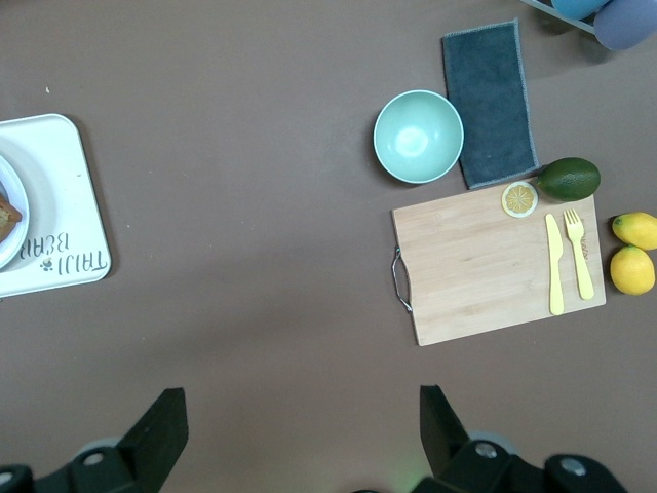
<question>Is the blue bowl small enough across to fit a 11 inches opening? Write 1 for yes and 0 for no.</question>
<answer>1</answer>
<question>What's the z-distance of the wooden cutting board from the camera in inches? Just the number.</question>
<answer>25.6</answer>
